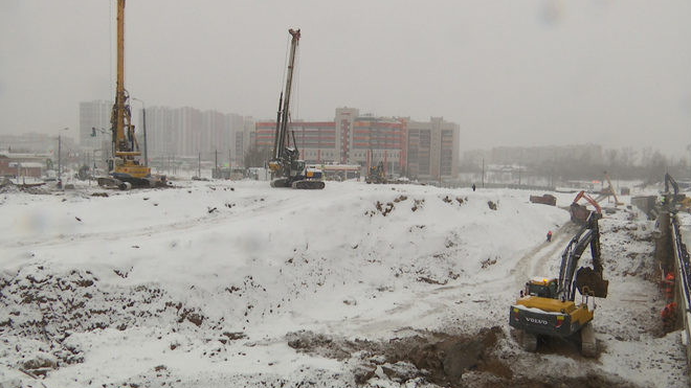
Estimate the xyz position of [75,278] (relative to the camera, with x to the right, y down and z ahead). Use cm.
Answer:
(-825, 260, 1369)

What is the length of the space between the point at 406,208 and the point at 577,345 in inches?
504

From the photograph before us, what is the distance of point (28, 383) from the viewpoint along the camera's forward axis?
9.89 metres

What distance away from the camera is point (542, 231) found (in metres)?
29.7

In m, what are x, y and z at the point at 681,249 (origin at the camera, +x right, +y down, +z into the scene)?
(14.66, 2.43, 19.56)

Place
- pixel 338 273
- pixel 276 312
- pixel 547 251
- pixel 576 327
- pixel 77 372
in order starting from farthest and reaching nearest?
pixel 547 251 > pixel 338 273 > pixel 276 312 > pixel 576 327 > pixel 77 372

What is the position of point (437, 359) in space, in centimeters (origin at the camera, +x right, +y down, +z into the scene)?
(258, 466, 1262)

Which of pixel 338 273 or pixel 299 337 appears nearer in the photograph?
pixel 299 337

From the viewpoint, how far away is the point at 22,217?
18.1 m

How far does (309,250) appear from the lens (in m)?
19.8

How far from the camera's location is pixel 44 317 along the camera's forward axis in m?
12.5

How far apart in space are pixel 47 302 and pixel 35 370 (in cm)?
266

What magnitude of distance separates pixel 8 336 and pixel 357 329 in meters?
9.85

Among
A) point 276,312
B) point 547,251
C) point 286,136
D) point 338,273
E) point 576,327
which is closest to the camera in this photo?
point 576,327

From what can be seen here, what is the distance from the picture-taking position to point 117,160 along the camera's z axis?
29.1 meters

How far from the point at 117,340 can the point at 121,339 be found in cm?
12

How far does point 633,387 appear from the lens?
11.5 metres

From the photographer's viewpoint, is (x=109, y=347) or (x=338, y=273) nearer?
(x=109, y=347)

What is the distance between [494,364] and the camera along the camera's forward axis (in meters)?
12.7

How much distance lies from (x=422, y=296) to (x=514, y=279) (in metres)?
5.65

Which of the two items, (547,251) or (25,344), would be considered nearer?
(25,344)

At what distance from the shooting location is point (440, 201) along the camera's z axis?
87.9 feet

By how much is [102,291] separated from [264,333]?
16.9 feet
